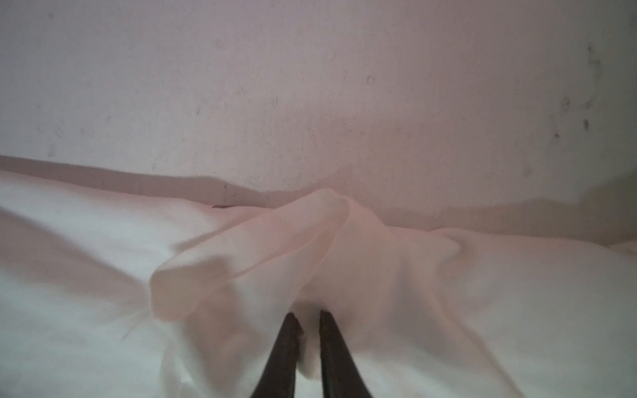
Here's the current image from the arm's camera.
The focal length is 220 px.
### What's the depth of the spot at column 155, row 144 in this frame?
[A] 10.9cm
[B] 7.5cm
A

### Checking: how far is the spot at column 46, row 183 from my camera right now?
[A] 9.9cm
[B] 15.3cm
A

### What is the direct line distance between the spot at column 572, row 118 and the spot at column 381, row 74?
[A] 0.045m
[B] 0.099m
B

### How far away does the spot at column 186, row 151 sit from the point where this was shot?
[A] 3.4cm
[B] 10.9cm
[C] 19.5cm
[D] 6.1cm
B

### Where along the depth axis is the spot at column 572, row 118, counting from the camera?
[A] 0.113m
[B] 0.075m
A

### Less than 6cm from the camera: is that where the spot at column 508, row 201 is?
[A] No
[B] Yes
A

